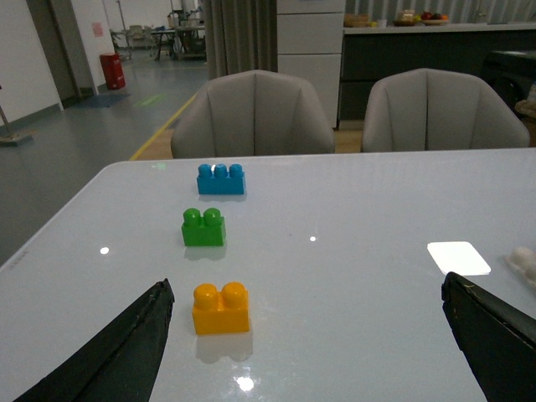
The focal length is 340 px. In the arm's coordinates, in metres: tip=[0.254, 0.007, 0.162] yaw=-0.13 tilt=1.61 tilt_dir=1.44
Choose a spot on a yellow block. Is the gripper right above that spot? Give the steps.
Yellow block: pixel (221, 308)
Spot straight below the gripper: below the image
Gap right in the image: about -0.056 m
Gap up in the image: about 0.197 m
Image right, in the arm's axes = (cos(yaw), sin(yaw)) = (cos(-0.13), sin(-0.13)) = (0.992, -0.130)
Image up, in the arm's axes = (-sin(yaw), cos(yaw)) = (0.130, 0.992)
Move = gap right * image right + gap up * image up = -0.056 * (0.992, -0.130) + 0.197 * (0.130, 0.992) = (-0.030, 0.203) m
Target = tip + move = (0.254, 0.007) + (-0.030, 0.203) = (0.224, 0.210) m
Distance to move = sqrt((-0.030)^2 + 0.203^2) = 0.205 m
Lined up (within 0.02 m)? 0.205 >= 0.02, so no
